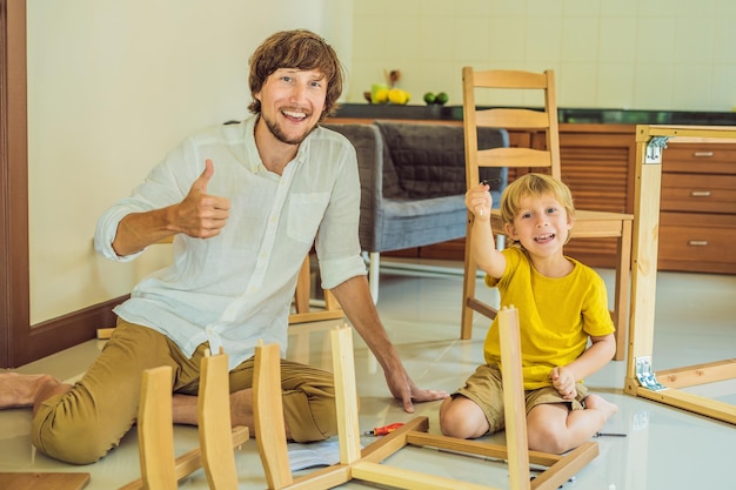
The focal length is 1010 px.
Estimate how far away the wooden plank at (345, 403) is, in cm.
178.6
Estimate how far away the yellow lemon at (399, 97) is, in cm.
520.7
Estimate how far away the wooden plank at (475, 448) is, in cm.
210.7
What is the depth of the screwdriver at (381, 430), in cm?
225.6
